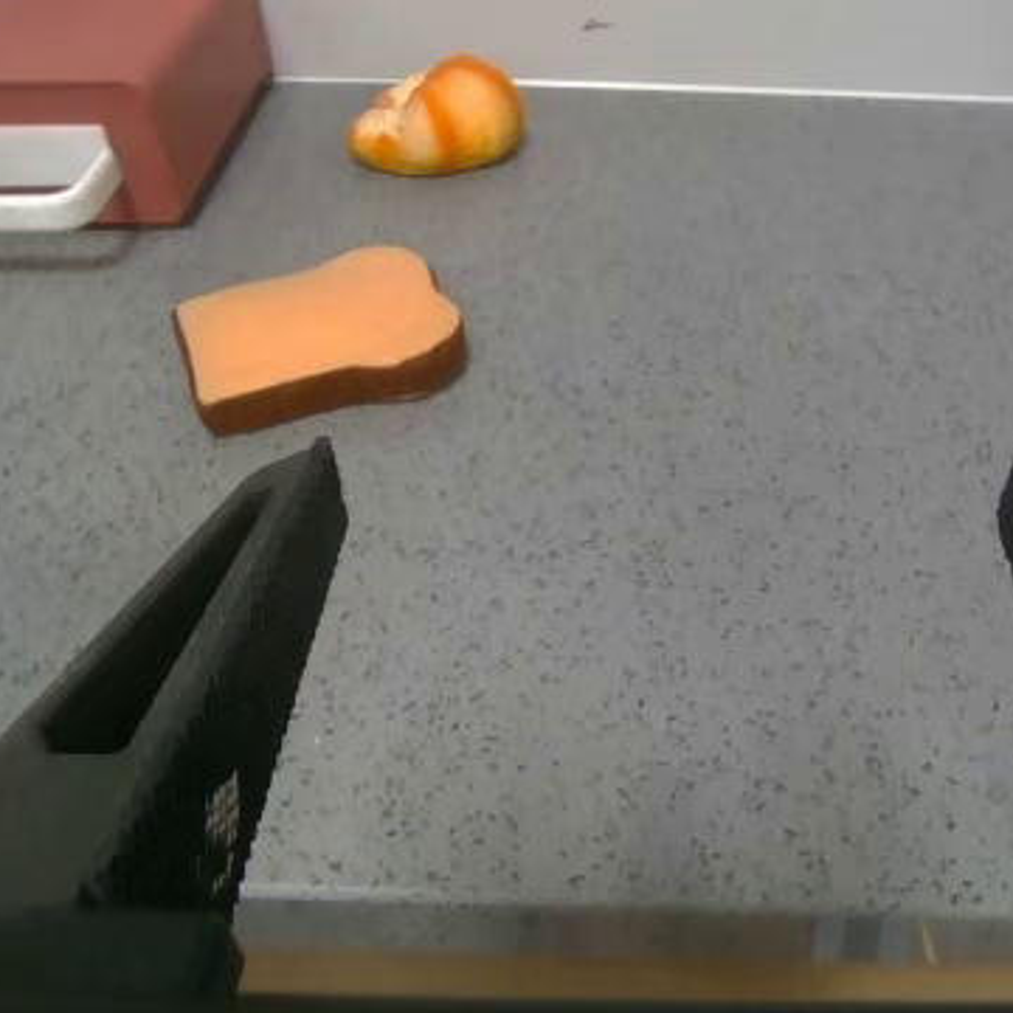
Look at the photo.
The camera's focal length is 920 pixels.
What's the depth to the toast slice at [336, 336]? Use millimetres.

Around 392 mm

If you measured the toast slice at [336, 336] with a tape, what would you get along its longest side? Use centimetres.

Around 11.4 cm

